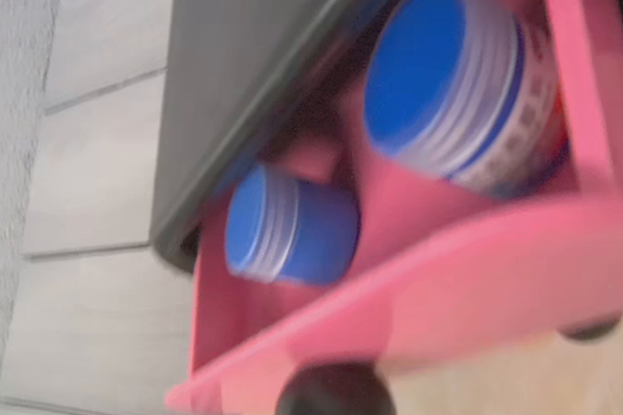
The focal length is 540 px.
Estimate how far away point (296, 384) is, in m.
0.14
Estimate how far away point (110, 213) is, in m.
0.53
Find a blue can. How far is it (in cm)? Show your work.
Pixel: (292, 220)
Endpoints: (228, 213), (354, 252)
Apparent span = sqrt((354 - 228)^2 + (252 - 213)^2) = 132 px
True span ≈ 3.8 cm
Depth = focal length * true span / apparent span = 540 * 3.8 / 132 = 15.5 cm
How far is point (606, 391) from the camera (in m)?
0.24
